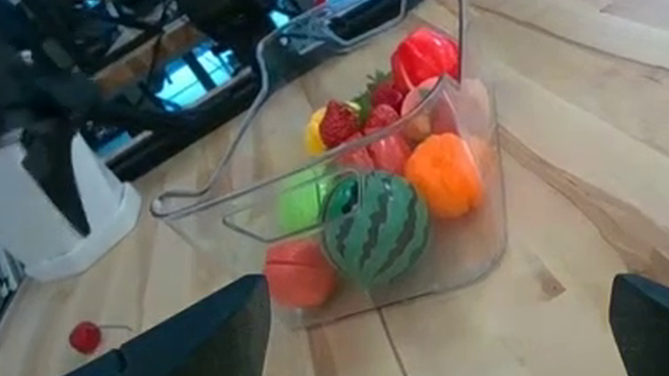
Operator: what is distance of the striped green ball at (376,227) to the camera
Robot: About 28.6 cm
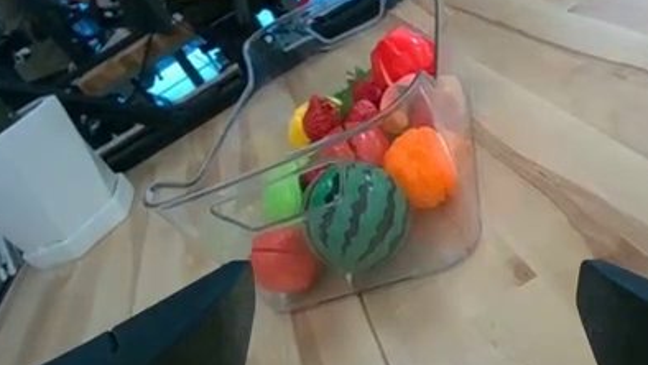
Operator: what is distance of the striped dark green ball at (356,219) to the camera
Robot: About 28.7 cm
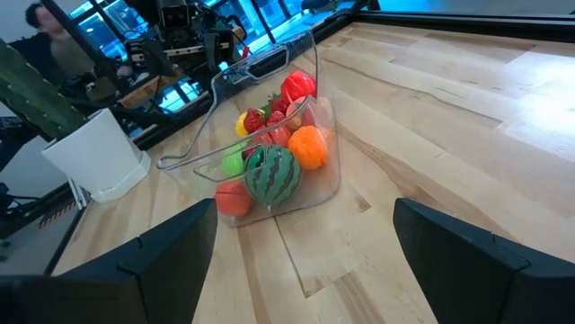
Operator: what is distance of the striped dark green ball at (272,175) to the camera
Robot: About 28.7 cm
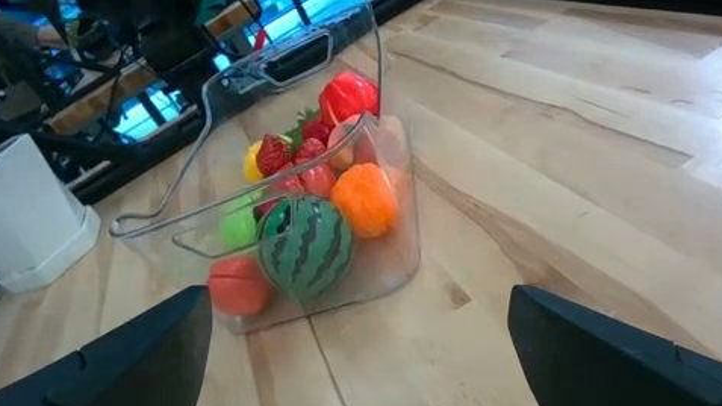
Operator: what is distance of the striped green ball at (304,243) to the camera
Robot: About 28.5 cm
